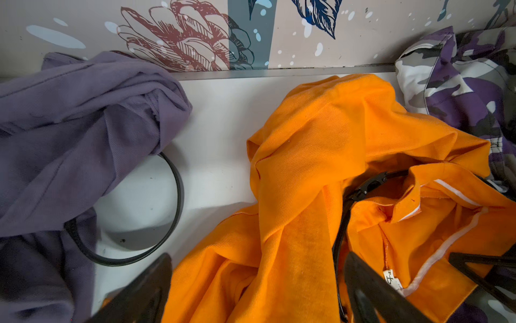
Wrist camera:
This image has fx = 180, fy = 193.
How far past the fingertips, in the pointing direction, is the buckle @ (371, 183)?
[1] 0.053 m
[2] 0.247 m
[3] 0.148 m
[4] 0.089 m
3
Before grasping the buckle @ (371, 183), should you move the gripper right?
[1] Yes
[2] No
1
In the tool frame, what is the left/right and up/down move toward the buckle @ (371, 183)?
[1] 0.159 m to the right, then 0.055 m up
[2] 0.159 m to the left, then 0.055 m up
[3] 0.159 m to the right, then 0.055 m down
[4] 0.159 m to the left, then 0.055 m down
3
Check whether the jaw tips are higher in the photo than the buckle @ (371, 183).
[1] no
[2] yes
1
